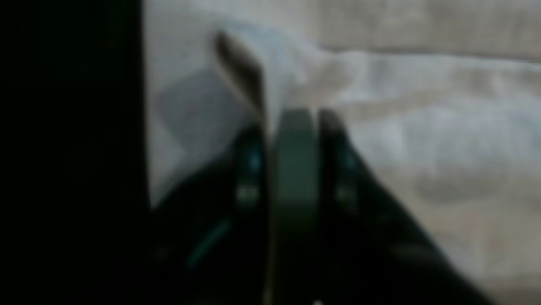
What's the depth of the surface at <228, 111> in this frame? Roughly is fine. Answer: Approx. 13 centimeters
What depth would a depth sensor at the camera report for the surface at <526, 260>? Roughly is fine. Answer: Approx. 13 centimeters
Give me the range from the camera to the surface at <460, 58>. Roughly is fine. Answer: Approx. 13 centimeters
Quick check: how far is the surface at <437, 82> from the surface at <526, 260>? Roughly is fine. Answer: Approx. 5 centimeters
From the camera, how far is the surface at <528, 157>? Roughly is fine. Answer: Approx. 13 centimeters
